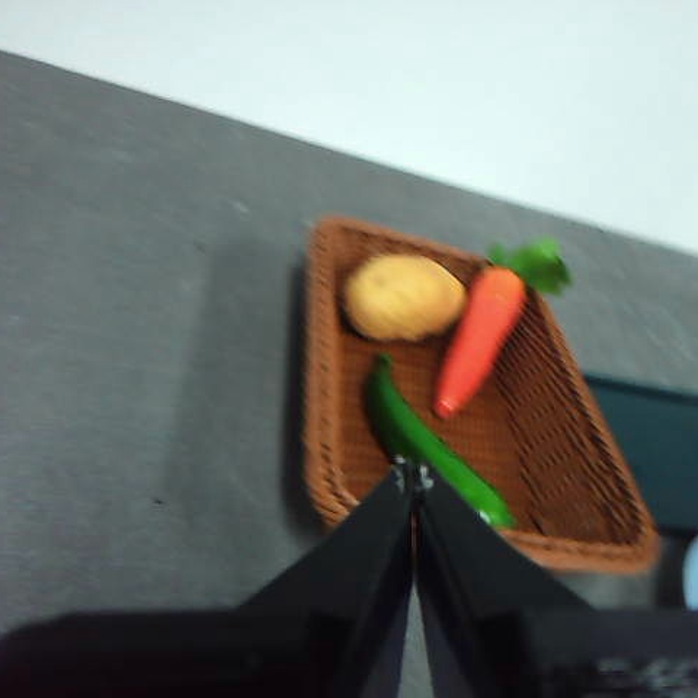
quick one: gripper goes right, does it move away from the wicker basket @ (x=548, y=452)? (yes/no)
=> No.
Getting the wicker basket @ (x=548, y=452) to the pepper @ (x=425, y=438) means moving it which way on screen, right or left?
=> Left.
